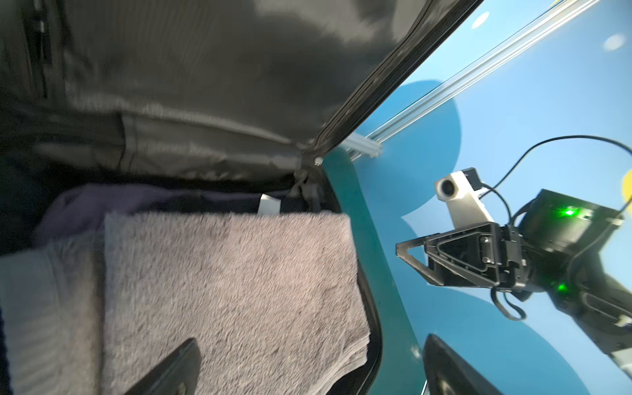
1. How far back from the lens is point [184, 155]? (in inches)
About 8.3 in
2. How far back from the lens is point [137, 164]? (in inches)
About 7.5 in
3. How far back from the lens is point [517, 148]? (in inches)
About 21.6 in
4. How far back from the lens is point [526, 141]? (in inches)
About 21.2 in
5. How far back from the lens is point [88, 148]? (in inches)
About 6.4 in
